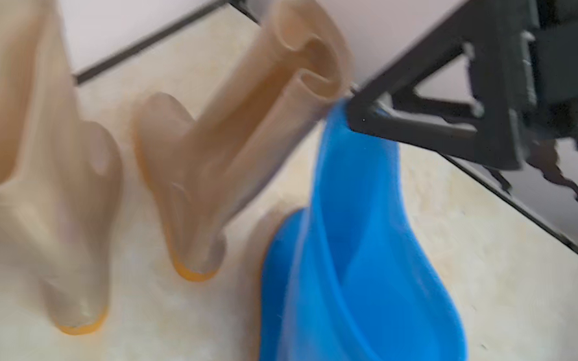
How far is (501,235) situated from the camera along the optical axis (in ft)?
2.11

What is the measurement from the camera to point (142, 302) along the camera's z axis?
436 millimetres

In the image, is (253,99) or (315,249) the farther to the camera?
(253,99)

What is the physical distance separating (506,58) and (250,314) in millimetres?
357

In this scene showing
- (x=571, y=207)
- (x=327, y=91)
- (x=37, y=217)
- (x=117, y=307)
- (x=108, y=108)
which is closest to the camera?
(x=37, y=217)

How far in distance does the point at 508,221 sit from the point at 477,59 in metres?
0.53

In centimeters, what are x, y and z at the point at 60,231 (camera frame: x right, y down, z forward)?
(-13.9, 2.9, 24.2)

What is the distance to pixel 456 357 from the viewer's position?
0.20 m

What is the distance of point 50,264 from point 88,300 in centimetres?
11.2

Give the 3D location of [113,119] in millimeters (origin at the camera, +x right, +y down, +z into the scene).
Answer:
(-240, -78, 561)

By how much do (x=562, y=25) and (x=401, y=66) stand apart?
57 millimetres

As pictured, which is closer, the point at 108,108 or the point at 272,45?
the point at 272,45

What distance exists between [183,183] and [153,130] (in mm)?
96

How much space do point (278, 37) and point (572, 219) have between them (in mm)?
603

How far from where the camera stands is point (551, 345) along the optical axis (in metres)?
0.56

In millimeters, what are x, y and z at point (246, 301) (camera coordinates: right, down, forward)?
(-49, 125, 476)

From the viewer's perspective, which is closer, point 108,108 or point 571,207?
point 108,108

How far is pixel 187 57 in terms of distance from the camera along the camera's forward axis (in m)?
0.67

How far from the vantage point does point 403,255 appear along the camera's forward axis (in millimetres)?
245

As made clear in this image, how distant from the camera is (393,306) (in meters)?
0.25

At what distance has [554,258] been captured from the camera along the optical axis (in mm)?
647

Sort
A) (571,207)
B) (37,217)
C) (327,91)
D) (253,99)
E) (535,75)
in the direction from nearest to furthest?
(535,75) → (37,217) → (327,91) → (253,99) → (571,207)

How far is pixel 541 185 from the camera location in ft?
2.40
